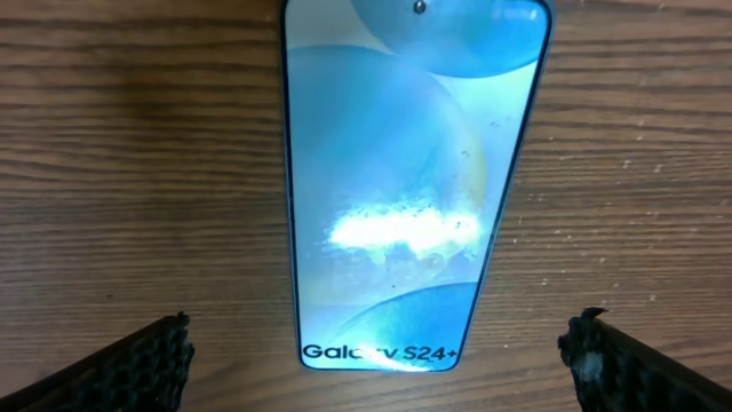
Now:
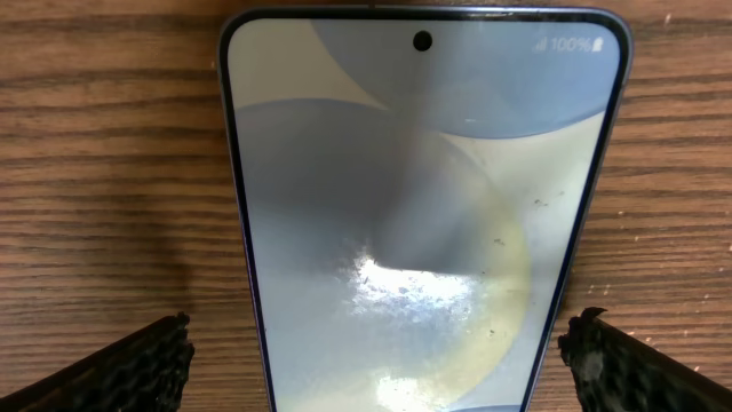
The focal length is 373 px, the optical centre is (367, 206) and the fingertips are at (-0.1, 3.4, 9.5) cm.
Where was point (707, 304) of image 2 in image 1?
[608, 210]
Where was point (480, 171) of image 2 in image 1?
[455, 100]
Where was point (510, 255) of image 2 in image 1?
[472, 165]
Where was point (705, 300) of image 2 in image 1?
[607, 206]
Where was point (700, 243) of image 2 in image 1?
[604, 162]
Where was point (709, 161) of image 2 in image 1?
[610, 102]
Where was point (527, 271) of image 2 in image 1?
[485, 179]
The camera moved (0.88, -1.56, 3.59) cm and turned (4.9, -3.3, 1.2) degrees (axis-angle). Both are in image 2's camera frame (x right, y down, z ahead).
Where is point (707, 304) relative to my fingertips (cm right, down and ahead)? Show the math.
In image 1: (608, 210)
Lens distortion: small
Corrected for the turn = (608, 210) rotated by (-4.9, 3.3, -1.2) degrees = (641, 237)
Disparity in y = 237 − 304 = -67 px
Pixels from centre = 237 − 206 = 31 px
Depth = (focal length × move down − pixels from centre × move ahead) / disparity = (373 × (-1.56) − 31 × 3.59) / (-67) = (-581.88 − 111.29) / (-67) = -693.17 / (-67) = 10.3 cm
Right of the camera = (x − centre x) × depth / focal length = (707 − 367) × 10.3 / 373 = 9.4 cm
Down from the camera = (y − centre y) × depth / focal length = (304 − 206) × 10.3 / 373 = 2.7 cm
From the fingertips = (right, down, depth) − fingertips = (9.4, 2.7, 10.3) − (-0.1, 3.4, 9.5) = (9.5, -0.7, 0.8) cm
Would the fingertips close on that exact spot? no
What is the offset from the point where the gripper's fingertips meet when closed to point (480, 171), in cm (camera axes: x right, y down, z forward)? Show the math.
In image 1: (455, 100)
Lens distortion: small
Corrected for the turn = (455, 100) rotated by (-4.9, 3.3, -1.2) degrees = (474, 130)
Disparity in y = 130 − 171 = -41 px
Pixels from centre = 130 − 206 = -76 px
Depth = (focal length × move down − pixels from centre × move ahead) / disparity = (373 × (-1.56) − (-76) × 3.59) / (-41) = (-581.88 − (-272.84)) / (-41) = -309.04 / (-41) = 7.5 cm
Right of the camera = (x − centre x) × depth / focal length = (480 − 367) × 7.5 / 373 = 2.3 cm
Down from the camera = (y − centre y) × depth / focal length = (171 − 206) × 7.5 / 373 = -0.7 cm
From the fingertips = (right, down, depth) − fingertips = (2.3, -0.7, 7.5) − (-0.1, 3.4, 9.5) = (2.4, -4.1, -2.0) cm
Would the fingertips close on that exact spot? no
